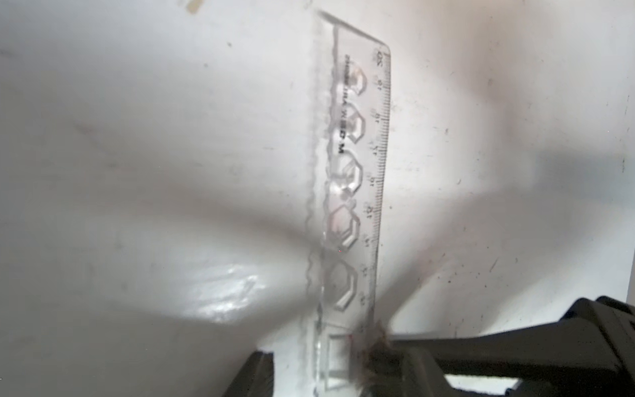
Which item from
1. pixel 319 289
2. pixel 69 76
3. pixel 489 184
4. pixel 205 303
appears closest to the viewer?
pixel 69 76

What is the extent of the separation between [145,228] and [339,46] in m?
0.067

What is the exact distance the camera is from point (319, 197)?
103mm

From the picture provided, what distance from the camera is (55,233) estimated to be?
0.221ft

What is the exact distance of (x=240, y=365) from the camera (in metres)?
0.098

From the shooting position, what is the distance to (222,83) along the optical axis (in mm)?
78

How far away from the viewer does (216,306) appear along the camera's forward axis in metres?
0.090

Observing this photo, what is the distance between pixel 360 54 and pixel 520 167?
0.137 meters

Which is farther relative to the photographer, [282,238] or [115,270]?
[282,238]

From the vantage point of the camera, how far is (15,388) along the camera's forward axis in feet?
0.227

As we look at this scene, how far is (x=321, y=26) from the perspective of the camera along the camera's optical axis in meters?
0.090

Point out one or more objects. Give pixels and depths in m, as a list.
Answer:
- ruler (351, 190): 0.110 m

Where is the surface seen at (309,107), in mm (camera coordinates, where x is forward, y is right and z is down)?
(94, -2, -24)

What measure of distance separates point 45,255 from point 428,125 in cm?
11.7

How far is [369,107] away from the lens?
0.108 m

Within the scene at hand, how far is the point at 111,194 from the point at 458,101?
126 millimetres

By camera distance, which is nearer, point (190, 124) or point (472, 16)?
point (190, 124)

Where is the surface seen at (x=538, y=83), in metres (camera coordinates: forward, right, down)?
(0.184, 0.130, -0.063)
